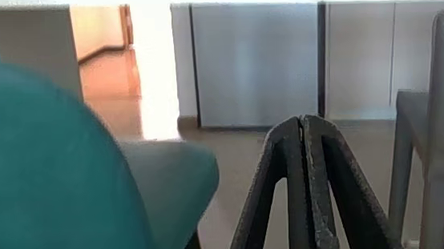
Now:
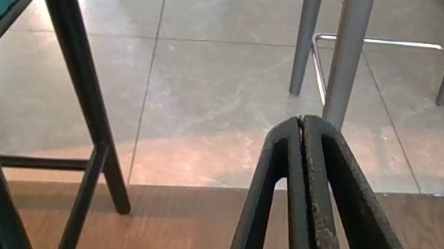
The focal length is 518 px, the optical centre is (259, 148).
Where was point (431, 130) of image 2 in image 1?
out of view
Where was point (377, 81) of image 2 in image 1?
out of view
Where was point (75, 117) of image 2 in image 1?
out of view
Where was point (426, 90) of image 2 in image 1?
out of view
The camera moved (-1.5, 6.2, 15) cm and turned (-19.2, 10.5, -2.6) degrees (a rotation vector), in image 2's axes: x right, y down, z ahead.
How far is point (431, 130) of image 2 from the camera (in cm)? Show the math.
Match in image 1: out of view, so can't triangulate
Depth by eye ~ 124.9 cm
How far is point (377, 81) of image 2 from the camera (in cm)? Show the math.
Match in image 1: out of view, so can't triangulate
Depth by eye ~ 140.3 cm
